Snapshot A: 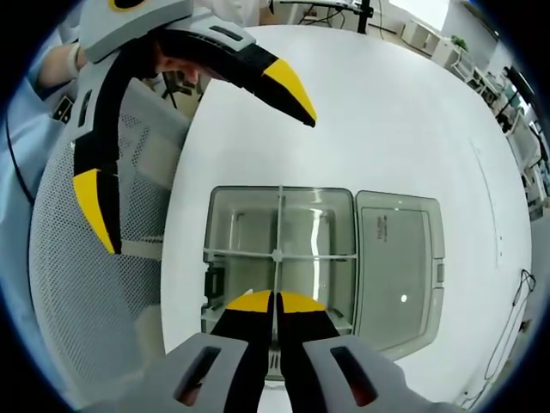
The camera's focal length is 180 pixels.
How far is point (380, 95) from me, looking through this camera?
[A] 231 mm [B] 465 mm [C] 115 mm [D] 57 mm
[A] 231 mm
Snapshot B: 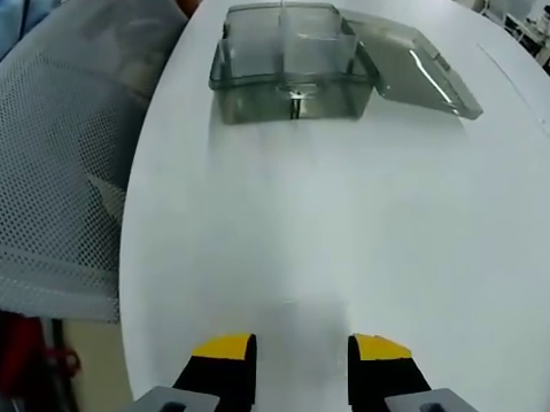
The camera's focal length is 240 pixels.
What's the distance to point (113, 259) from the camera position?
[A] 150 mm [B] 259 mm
[A] 150 mm
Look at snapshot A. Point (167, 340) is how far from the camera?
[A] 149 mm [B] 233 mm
[A] 149 mm
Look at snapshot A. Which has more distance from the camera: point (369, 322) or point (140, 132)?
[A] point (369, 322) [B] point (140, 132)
[B] point (140, 132)
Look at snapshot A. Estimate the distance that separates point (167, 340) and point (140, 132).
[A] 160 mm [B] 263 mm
[B] 263 mm
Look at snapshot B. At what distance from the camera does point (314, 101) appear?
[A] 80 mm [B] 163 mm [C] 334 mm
[B] 163 mm
